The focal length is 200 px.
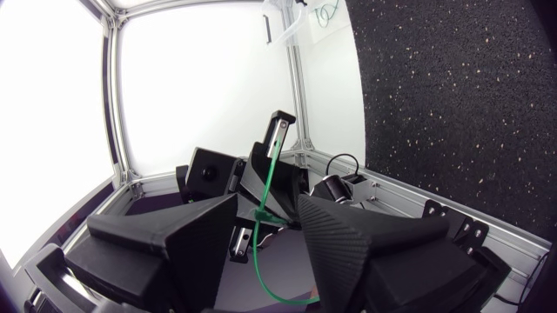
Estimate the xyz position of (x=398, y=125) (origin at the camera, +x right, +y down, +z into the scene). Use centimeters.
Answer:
(28.3, -4.7, 37.2)

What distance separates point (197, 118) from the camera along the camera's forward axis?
28.24 inches

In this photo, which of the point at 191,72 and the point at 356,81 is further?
the point at 191,72

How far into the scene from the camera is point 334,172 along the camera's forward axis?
0.62m

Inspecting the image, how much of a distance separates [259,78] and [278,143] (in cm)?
64.1

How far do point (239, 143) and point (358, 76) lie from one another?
50.8 cm

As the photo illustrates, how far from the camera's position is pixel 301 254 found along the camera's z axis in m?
1.47

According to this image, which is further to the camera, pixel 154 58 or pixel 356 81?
pixel 154 58

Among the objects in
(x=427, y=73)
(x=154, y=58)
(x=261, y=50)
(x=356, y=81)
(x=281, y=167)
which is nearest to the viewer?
(x=281, y=167)

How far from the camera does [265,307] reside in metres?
1.00

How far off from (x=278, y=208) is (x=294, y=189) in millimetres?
55

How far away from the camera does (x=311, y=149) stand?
0.79 metres

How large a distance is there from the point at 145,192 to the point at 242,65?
2.081 ft

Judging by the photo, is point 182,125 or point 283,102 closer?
point 182,125

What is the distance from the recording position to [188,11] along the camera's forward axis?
0.62 metres

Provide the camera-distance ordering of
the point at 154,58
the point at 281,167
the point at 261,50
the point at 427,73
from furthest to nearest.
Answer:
the point at 261,50, the point at 154,58, the point at 427,73, the point at 281,167

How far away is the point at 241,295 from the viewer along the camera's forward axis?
3.574 ft

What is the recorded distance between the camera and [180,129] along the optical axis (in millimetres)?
703

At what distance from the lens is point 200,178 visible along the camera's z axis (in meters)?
0.19

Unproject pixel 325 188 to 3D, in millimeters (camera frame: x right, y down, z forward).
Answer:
(129, 96, 439)

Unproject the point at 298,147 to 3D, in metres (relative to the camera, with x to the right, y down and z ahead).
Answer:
(0.120, 0.003, 0.829)

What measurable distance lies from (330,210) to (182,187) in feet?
0.74

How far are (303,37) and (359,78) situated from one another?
273mm
